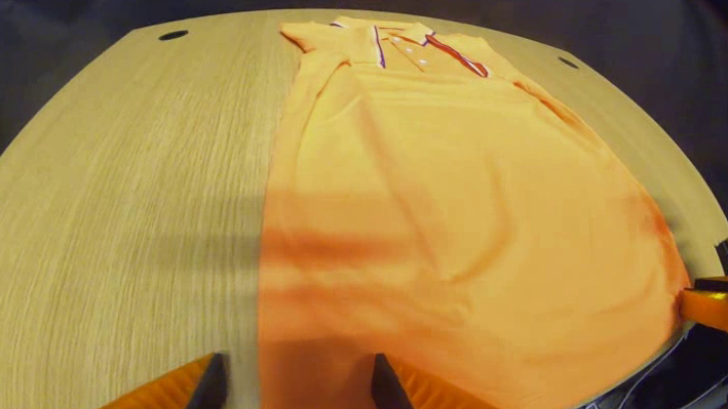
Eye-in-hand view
Which sits closer to the camera, the wooden table at (106, 213) or the surface at (550, 133), in this frame? Tell me briefly.

Pretty sure it's the wooden table at (106, 213).

Is the orange polo shirt at (456, 204) at less than 40 centimetres from the camera?

Yep

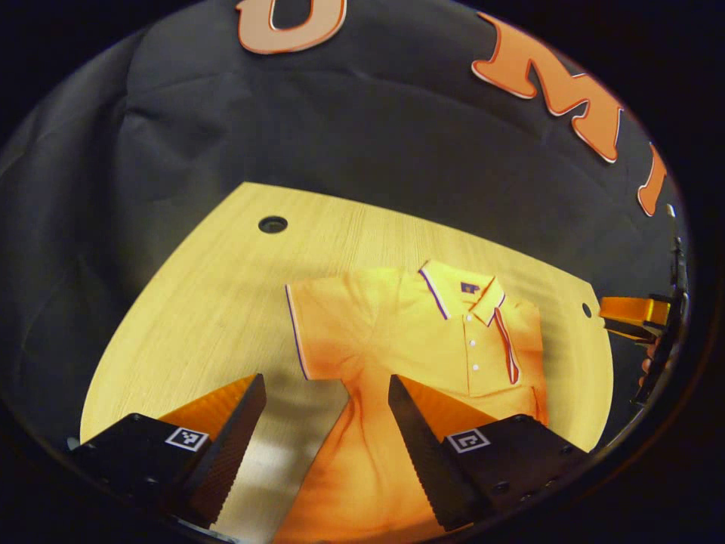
Is the wooden table at (208, 302) at less than 40 centimetres from the camera?

Yep

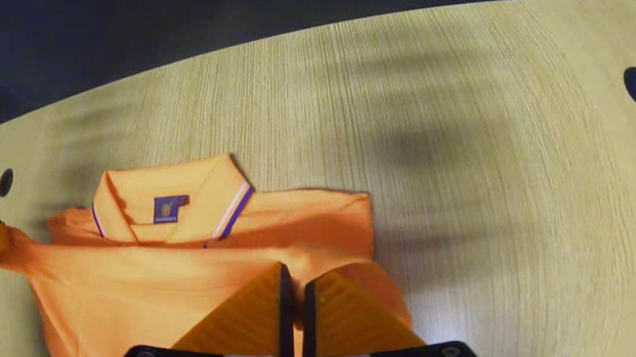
Is the collar at (166, 209) at less than 10 centimetres from the camera?

Nope

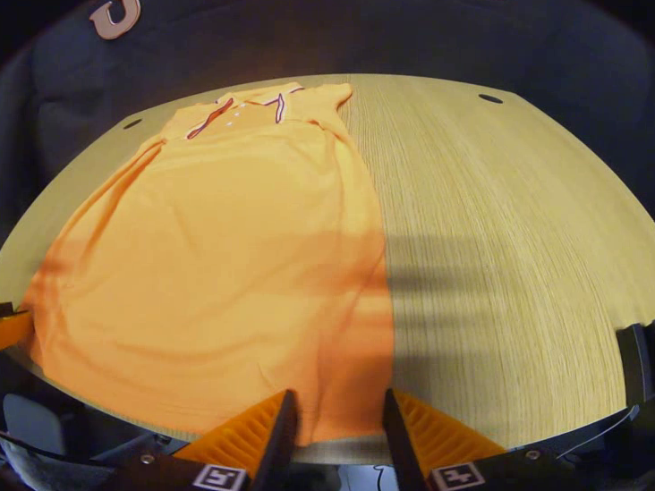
Is the surface at (477, 133) at less than 51 centimetres from the camera?

Yep

